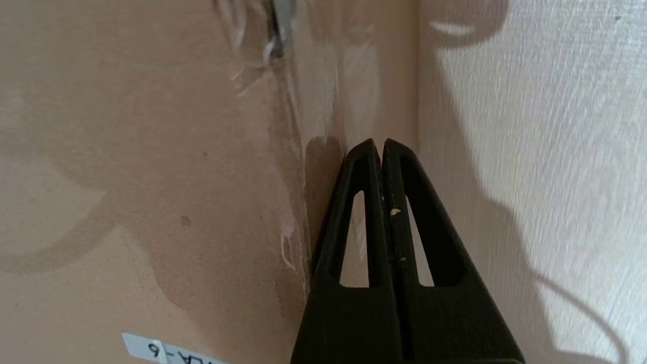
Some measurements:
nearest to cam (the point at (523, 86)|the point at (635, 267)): the point at (523, 86)
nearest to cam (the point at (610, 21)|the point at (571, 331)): the point at (610, 21)
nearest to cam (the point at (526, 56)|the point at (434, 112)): the point at (526, 56)
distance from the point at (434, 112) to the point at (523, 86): 5.1 centimetres
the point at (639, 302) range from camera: 30.5 centimetres
